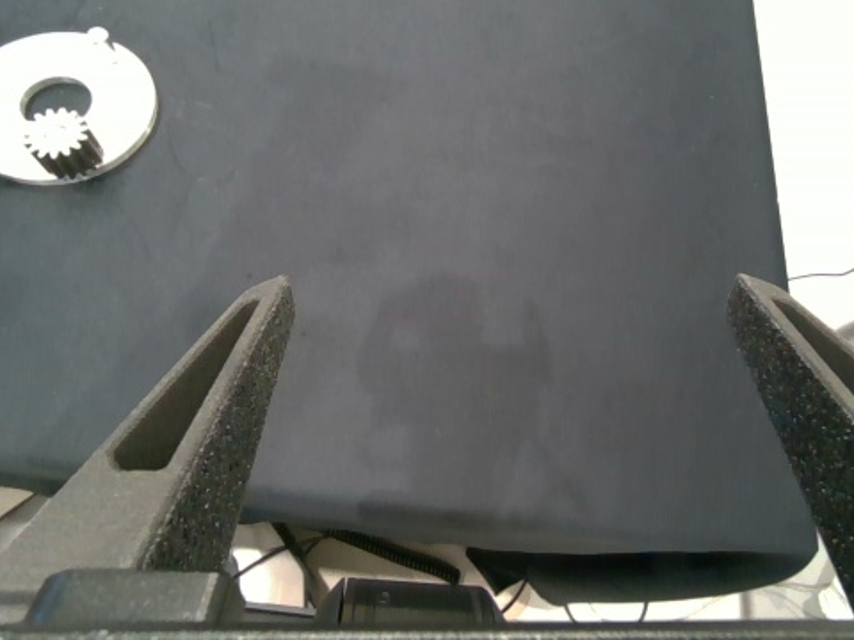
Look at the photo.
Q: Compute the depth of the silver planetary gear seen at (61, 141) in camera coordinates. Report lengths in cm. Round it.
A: 39 cm
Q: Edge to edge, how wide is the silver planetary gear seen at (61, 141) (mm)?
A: 38 mm
